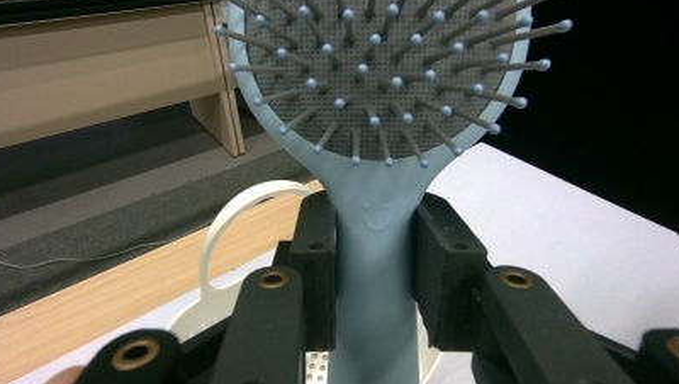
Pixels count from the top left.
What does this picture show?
It shows a close-up view of a hairbrush held upright by a black gripper above a white container on a pale surface.
Estimate depth: the hairbrush at 381,101. Reply in plain English.
I'd estimate 80 millimetres.
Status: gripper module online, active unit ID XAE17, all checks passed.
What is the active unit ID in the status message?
XAE17
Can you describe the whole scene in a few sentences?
A black two-fingered gripper is in the foreground with a blue-grey paddle hairbrush between its jaws. Behind it, a white perforated container with a curved handle sits on a white surface with a wood-toned strip alongside. In the background there is a grey carpeted floor, a piece of wooden furniture and a dark area on the right.
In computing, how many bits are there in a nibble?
Four bits
Say the depth of pixel 77,248. Reply in plain English.
It's 1300 millimetres away.
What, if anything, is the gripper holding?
It is holding a blue-grey hairbrush by the handle.
pixel 167,39 or the white basket at 213,308 nearer to camera
Reply in plain English.
Going with the white basket at 213,308.
